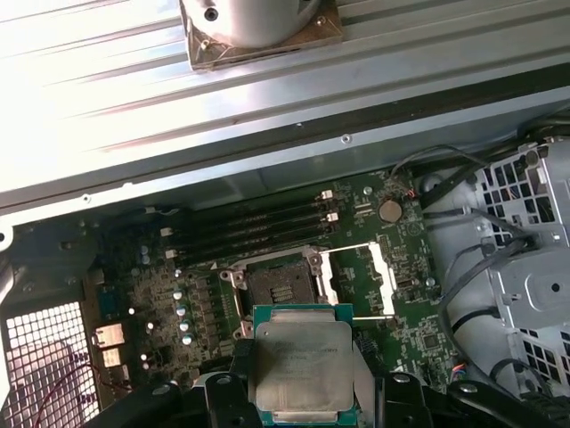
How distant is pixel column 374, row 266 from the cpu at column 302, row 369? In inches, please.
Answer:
7.3 in
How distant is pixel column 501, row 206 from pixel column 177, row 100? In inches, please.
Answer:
12.8 in
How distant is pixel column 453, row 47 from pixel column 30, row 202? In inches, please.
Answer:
15.4 in
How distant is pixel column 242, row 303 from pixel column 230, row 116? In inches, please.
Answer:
7.3 in
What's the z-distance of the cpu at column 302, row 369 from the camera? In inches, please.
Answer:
6.1 in
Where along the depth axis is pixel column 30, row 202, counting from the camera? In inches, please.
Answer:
7.2 in
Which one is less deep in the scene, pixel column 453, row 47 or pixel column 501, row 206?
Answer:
pixel column 501, row 206
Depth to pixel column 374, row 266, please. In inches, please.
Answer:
12.7 in
